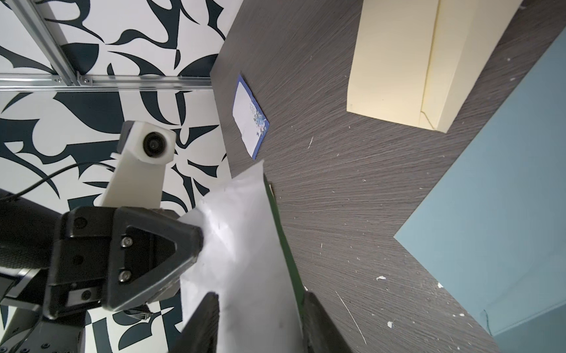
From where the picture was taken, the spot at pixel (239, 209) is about one hundred seventeen millimetres away.
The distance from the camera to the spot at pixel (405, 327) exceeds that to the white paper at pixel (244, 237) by one hundred eighty-five millimetres.
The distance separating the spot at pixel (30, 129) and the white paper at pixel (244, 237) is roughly seven hundred eighty-eight millimetres.
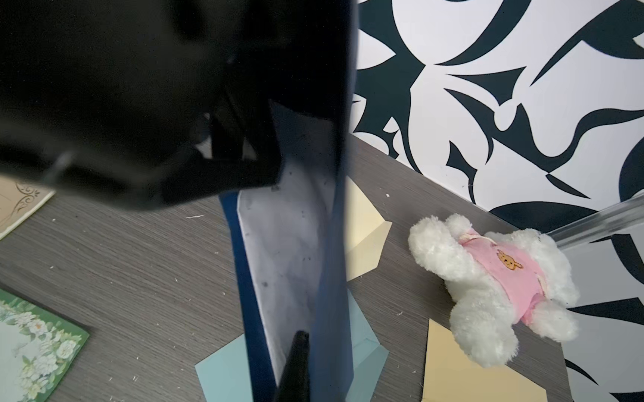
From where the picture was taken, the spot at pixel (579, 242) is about five hundred seventy-nine millimetres away.
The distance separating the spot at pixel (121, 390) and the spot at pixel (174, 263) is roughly one hundred twenty-eight millimetres.
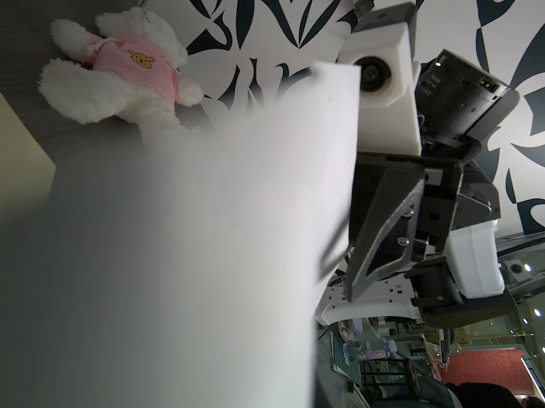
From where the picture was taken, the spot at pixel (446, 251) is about three hundred nine millimetres away.
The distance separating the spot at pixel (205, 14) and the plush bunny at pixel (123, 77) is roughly three hundred fifty-three millimetres.
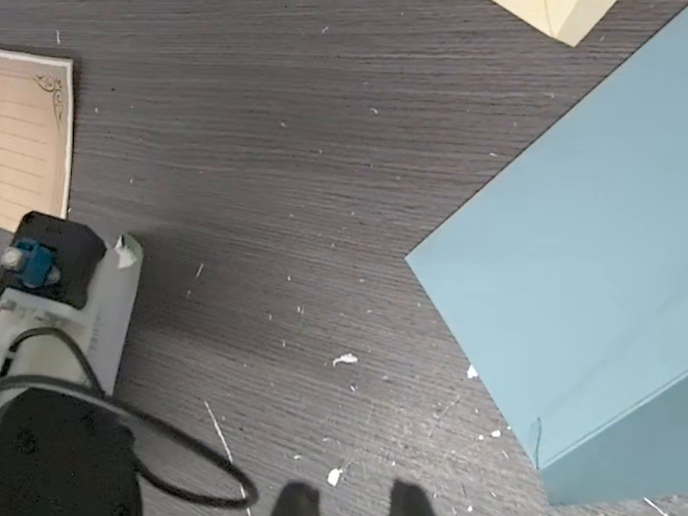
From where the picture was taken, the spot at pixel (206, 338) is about four hundred thirty-four millimetres away.
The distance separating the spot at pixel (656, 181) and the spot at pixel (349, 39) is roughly one hundred sixty-nine millimetres.
